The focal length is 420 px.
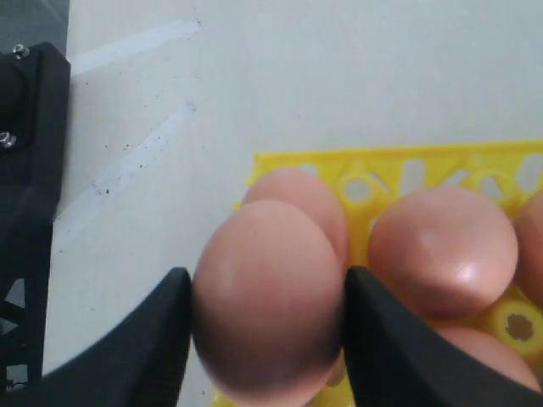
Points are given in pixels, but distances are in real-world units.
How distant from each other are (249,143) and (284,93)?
39mm

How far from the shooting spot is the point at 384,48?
0.252 metres

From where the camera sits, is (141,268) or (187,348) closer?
(187,348)

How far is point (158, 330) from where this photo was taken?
3.41 inches

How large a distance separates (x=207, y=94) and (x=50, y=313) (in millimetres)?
153

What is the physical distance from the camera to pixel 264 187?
5.52 inches

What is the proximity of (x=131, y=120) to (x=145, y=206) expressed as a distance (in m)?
0.066

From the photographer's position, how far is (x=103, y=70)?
30.1 cm

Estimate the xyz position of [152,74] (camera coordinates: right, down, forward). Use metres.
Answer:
(-0.081, -0.076, 0.288)

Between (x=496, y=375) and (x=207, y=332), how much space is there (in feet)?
0.202

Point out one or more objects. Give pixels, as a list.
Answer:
- bright yellow plastic egg tray (297, 165)

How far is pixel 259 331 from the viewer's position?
9.6 cm

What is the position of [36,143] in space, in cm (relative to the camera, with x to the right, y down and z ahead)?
(-13.3, -2.4, 24.0)

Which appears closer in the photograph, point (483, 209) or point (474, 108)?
point (483, 209)

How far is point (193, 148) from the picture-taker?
0.819ft

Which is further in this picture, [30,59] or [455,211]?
[30,59]

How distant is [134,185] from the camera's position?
247 mm

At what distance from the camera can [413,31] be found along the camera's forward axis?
0.832ft
